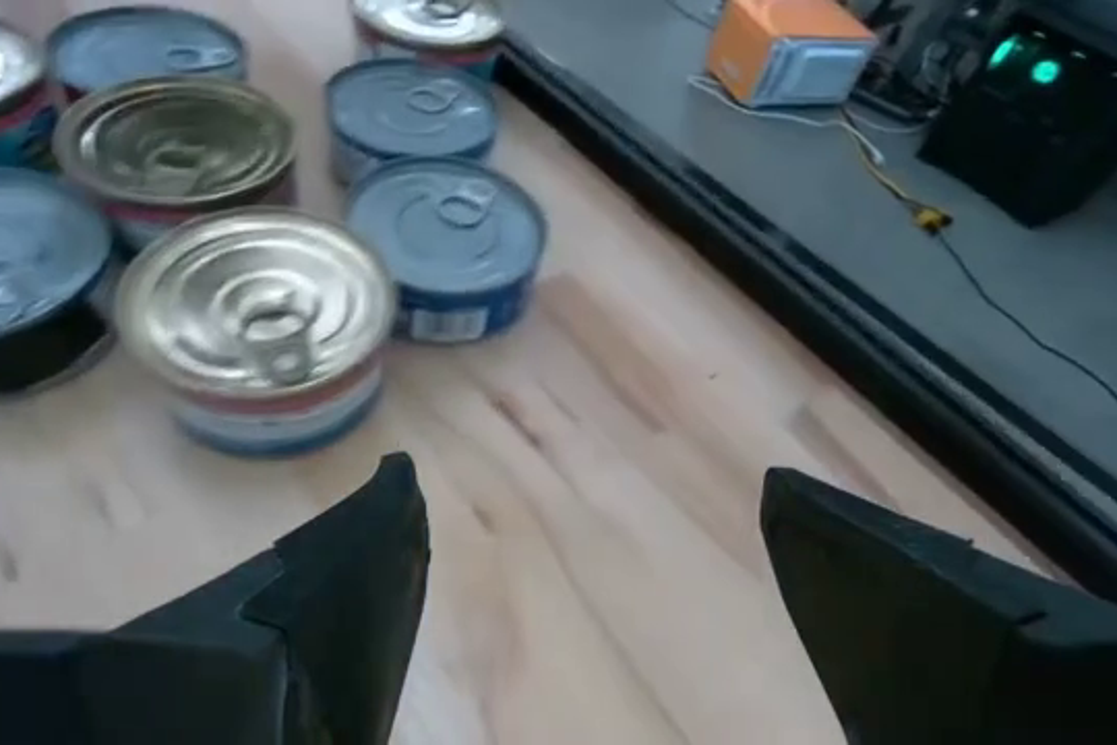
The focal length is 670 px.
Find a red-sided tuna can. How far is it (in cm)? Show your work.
Position in the image: (174, 147)
Opposite edges: (80, 184), (289, 118)
Apparent span = √((289 - 80)² + (184 - 118)²) = 219 px
True span ≈ 8.3 cm
Depth = focal length · true span / apparent span = 670 · 8.3 / 219 = 25.4 cm
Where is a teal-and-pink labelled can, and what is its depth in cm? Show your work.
Position in the image: (441, 32)
Opposite edges: (358, 39), (501, 39)
Apparent span = 501 - 358 = 143 px
True span ≈ 7.7 cm
Depth = focal length · true span / apparent span = 670 · 7.7 / 143 = 36.1 cm
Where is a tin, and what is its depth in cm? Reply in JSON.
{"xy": [445, 218], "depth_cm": 28.2}
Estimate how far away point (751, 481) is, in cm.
26.5
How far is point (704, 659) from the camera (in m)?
0.216
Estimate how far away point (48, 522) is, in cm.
20.4
